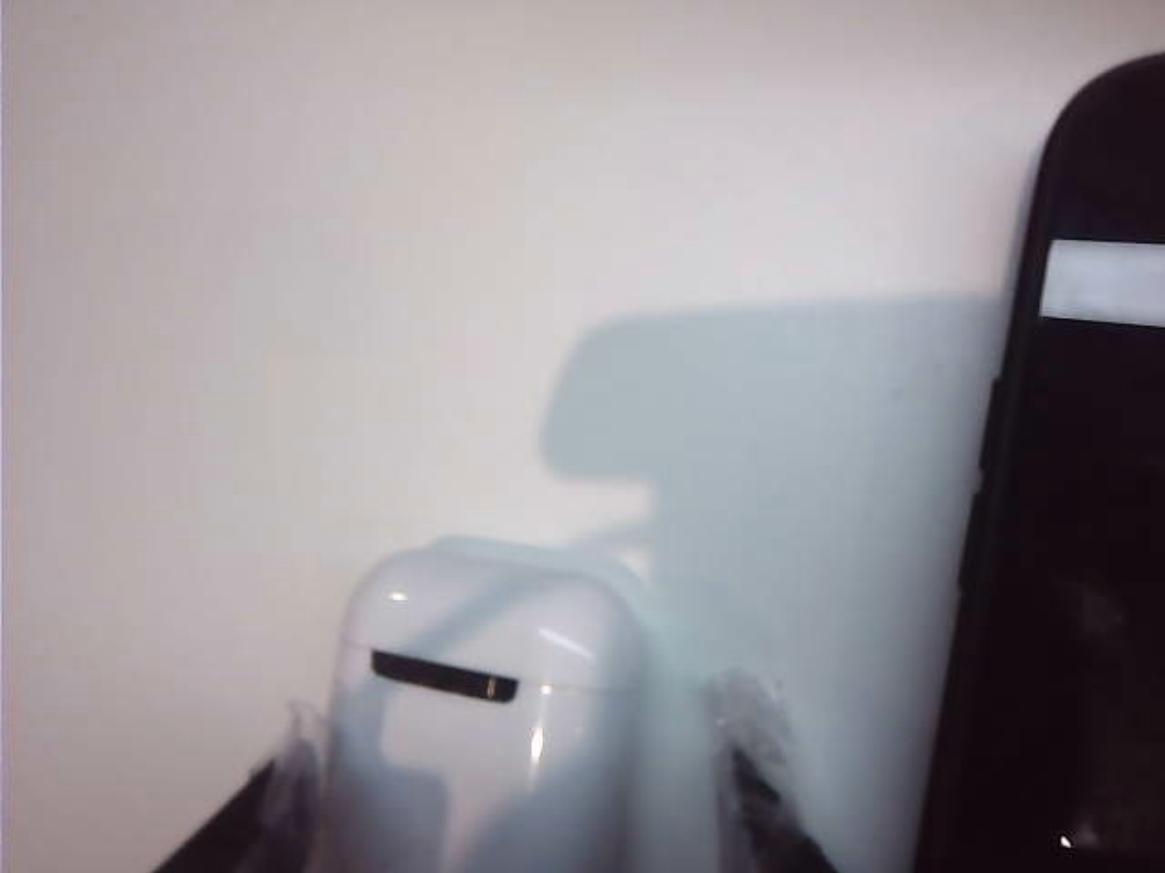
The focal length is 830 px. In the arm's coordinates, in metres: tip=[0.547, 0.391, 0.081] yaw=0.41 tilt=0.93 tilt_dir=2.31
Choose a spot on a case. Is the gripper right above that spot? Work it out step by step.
Case: pixel (483, 710)
Where the gripper would land: (532, 754)
Offset right in the image: about -0.007 m
Offset up in the image: about 0.004 m
Image right, in the arm's axes = (cos(yaw), sin(yaw)) = (cos(0.41), sin(0.41)) = (0.917, 0.399)
Image up, in the arm's axes = (-sin(yaw), cos(yaw)) = (-0.399, 0.917)
Move = offset right * image right + offset up * image up = -0.007 * (0.917, 0.399) + 0.004 * (-0.399, 0.917) = (-0.008, 0.001) m
Target = tip + move = (0.547, 0.391) + (-0.008, 0.001) = (0.539, 0.392) m
Length of the move = sqrt((-0.008)^2 + 0.001^2) = 0.008 m
Lined up (within 0.02 m)? 0.008 < 0.02, so yes
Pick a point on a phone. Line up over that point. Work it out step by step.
Phone: pixel (1074, 548)
Where the gripper would land: (532, 754)
Offset right in the image: about 0.061 m
Offset up in the image: about 0.023 m
Image right, in the arm's axes = (cos(yaw), sin(yaw)) = (cos(0.41), sin(0.41)) = (0.917, 0.399)
Image up, in the arm's axes = (-sin(yaw), cos(yaw)) = (-0.399, 0.917)
Move = offset right * image right + offset up * image up = 0.061 * (0.917, 0.399) + 0.023 * (-0.399, 0.917) = (0.047, 0.045) m
Target = tip + move = (0.547, 0.391) + (0.047, 0.045) = (0.594, 0.436) m
Length of the move = sqrt(0.047^2 + 0.045^2) = 0.065 m
Lined up to begin with (within 0.02 m)? 0.065 >= 0.02, so no
